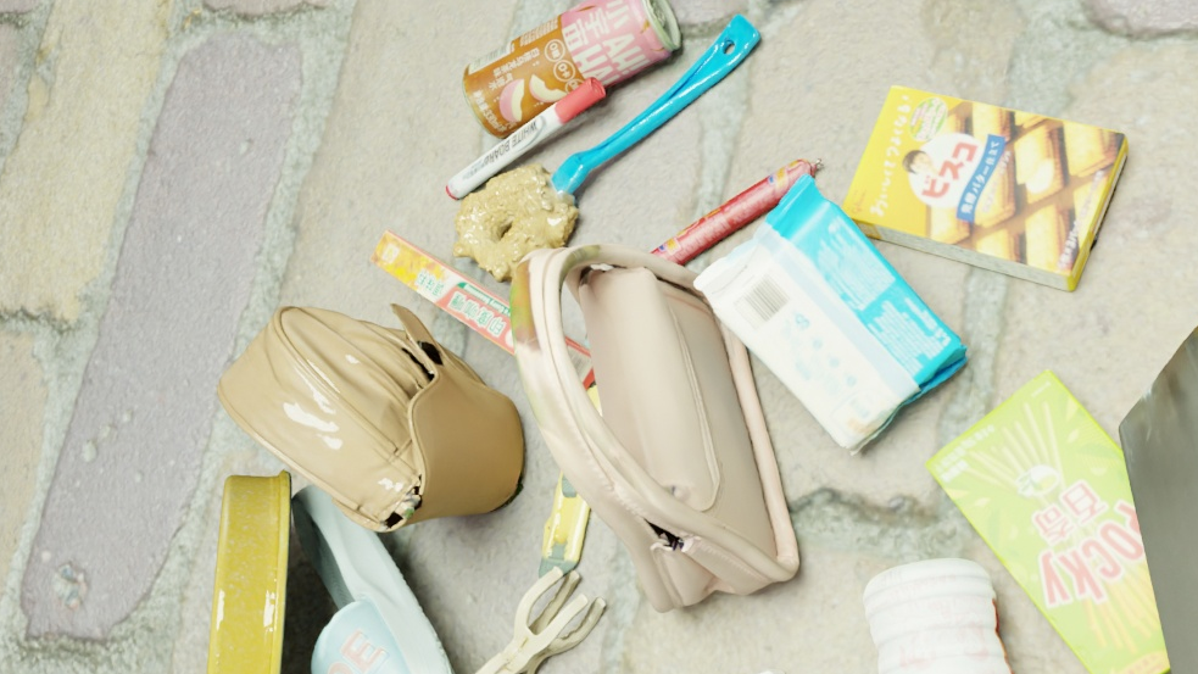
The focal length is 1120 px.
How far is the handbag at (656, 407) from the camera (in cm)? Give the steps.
Opposite edges: (595, 244), (695, 605)
Physical size across the view: about 19.7 cm
Apparent size = sqrt((695 - 595)^2 + (605 - 244)^2) = 375 px
Distance = focal length * physical size / apparent size = 1120 * 19.7 / 375 = 58.8 cm
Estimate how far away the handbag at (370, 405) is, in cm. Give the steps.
Opposite edges: (271, 317), (498, 509)
Physical size across the view: about 18.1 cm
Apparent size = sqrt((498 - 271)^2 + (509 - 317)^2) = 297 px
Distance = focal length * physical size / apparent size = 1120 * 18.1 / 297 = 68.3 cm
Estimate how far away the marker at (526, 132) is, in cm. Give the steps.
Opposite edges: (448, 195), (601, 84)
Physical size across the view: about 13.1 cm
Apparent size = sqrt((601 - 448)^2 + (195 - 84)^2) = 189 px
Distance = focal length * physical size / apparent size = 1120 * 13.1 / 189 = 77.6 cm
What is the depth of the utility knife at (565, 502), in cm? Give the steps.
Opposite edges: (591, 366), (551, 570)
Physical size across the view: about 13.6 cm
Apparent size = sqrt((591 - 551)^2 + (570 - 366)^2) = 208 px
Distance = focal length * physical size / apparent size = 1120 * 13.6 / 208 = 73.2 cm
